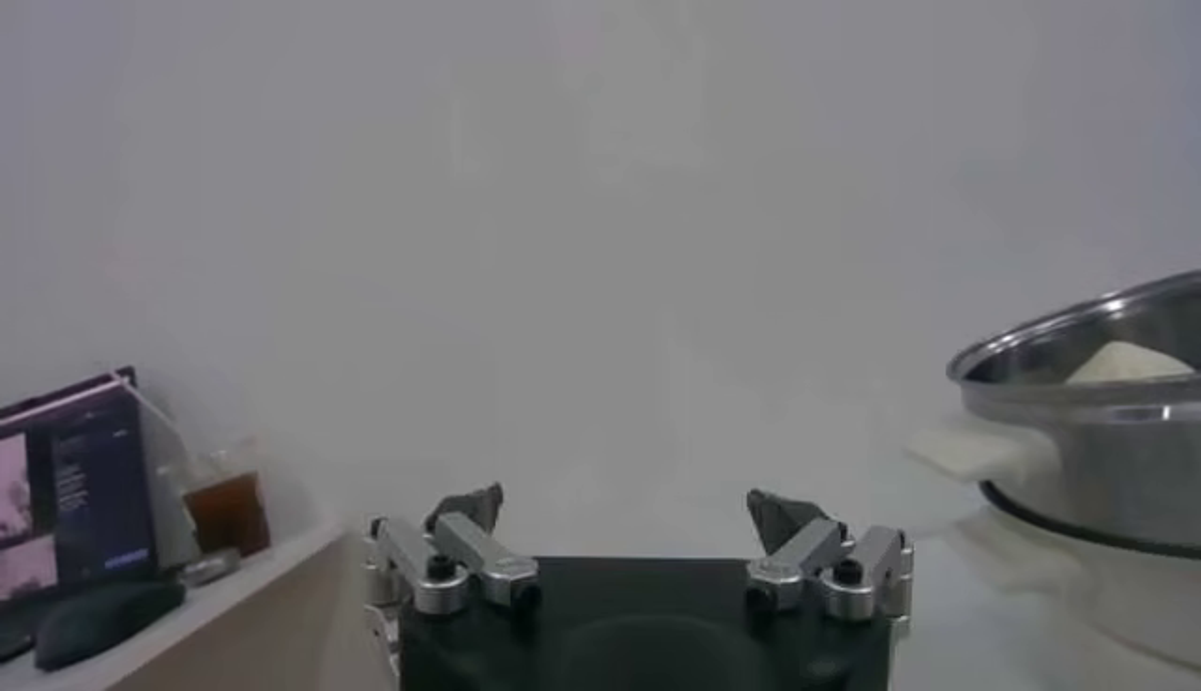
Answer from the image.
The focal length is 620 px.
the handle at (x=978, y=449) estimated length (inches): 2.8
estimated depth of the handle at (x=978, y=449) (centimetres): 29.9
